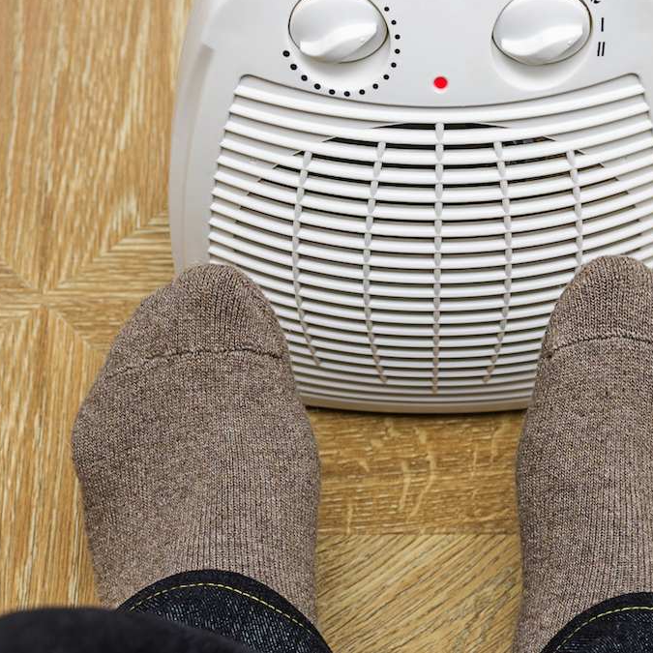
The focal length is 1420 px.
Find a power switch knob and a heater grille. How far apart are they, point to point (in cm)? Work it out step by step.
Power switch knob: at (543, 26), depth ≈ 55.3 cm
Heater grille: at (430, 230), depth ≈ 59.1 cm
Offset across the image ≈ 9.0 cm
Depth offset = 59.1 - 55.3 = 3.8 cm
Distance = √(offset across the image² + depth offset²) = √(9.0² + 3.8²) = 9.8 cm
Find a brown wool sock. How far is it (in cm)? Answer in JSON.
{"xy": [200, 446], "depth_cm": 65.8}
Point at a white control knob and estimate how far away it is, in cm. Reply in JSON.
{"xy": [337, 25], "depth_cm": 55.0}
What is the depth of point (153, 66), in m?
0.777
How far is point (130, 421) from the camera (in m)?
0.660
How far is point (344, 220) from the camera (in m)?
0.592
